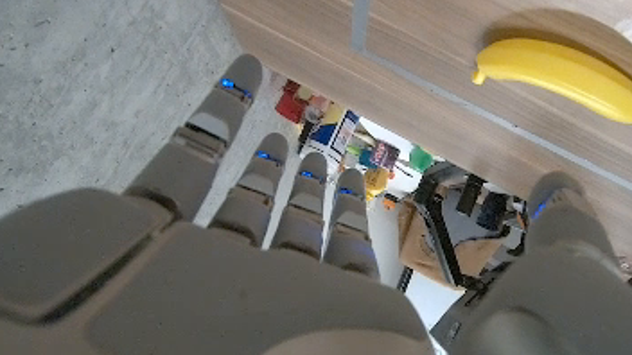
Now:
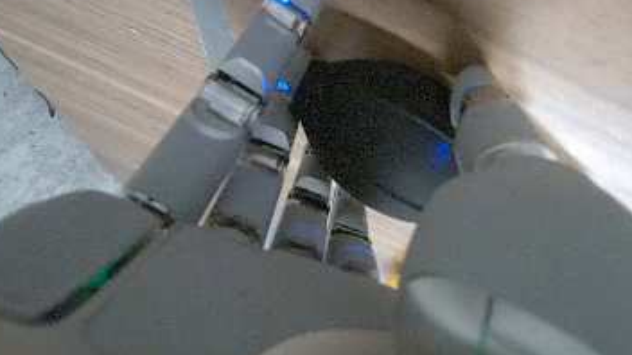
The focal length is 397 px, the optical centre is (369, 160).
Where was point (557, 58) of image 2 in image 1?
out of view
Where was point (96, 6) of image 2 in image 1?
out of view
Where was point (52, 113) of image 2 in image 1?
out of view
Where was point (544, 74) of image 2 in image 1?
out of view
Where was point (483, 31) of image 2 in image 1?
out of view
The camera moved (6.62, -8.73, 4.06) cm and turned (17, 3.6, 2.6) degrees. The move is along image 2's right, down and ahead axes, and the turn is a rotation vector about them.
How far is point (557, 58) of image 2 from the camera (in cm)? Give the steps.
In image 1: out of view, so can't triangulate
Estimated depth ≈ 13.4 cm
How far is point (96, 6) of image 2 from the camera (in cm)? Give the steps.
In image 1: out of view, so can't triangulate
Estimated depth ≈ 21.7 cm
